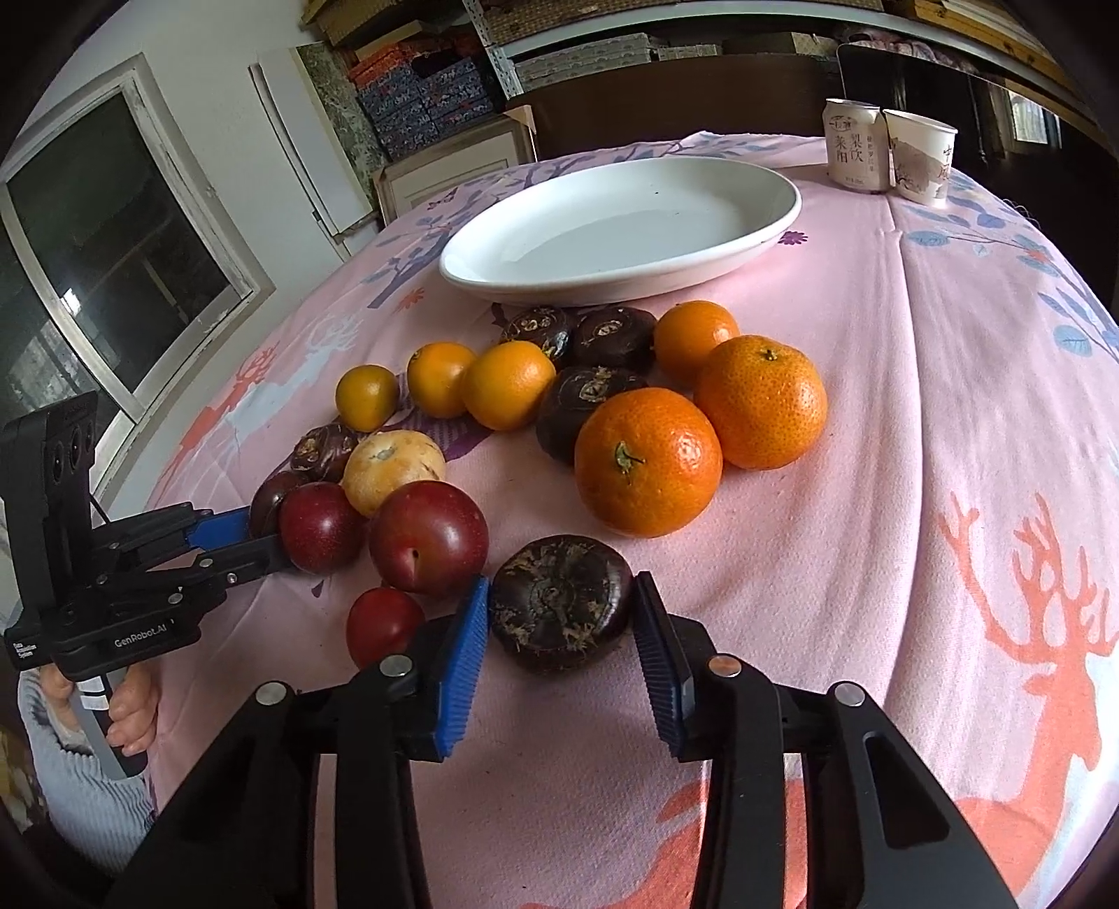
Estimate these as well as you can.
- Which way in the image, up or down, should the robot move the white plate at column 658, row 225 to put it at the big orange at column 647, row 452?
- down
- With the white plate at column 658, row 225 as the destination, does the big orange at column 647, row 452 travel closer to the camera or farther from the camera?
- farther
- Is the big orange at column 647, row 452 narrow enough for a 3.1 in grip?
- yes
